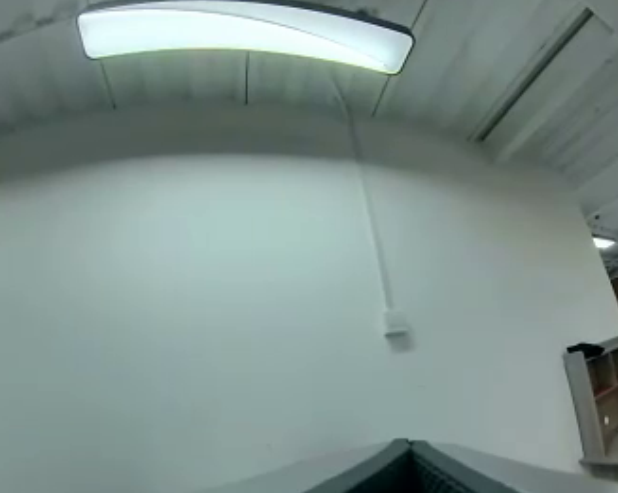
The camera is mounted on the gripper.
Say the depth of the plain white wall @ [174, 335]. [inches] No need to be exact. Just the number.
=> 37
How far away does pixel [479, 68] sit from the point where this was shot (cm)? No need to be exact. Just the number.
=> 133
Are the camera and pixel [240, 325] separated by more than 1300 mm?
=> No
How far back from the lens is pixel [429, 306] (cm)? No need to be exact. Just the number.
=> 109
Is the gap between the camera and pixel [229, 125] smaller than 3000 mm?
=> Yes
